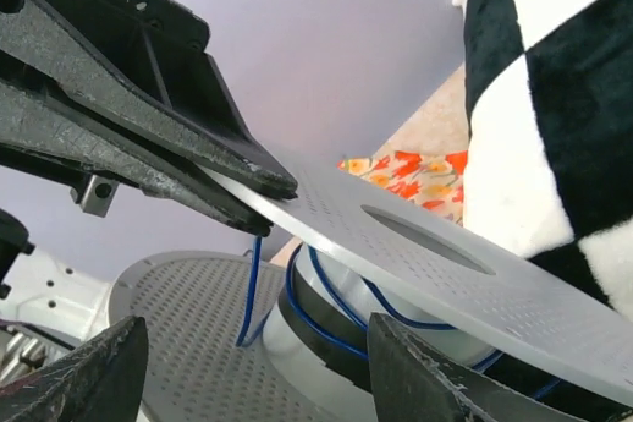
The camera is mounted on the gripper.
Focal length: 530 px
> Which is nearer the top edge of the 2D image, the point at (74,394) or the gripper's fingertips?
The gripper's fingertips
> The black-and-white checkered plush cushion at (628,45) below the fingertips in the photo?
No
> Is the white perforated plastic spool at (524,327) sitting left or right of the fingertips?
Right
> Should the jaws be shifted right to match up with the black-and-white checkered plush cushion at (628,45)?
Yes
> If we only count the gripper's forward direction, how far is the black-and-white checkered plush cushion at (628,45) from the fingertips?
Around 0.217 metres
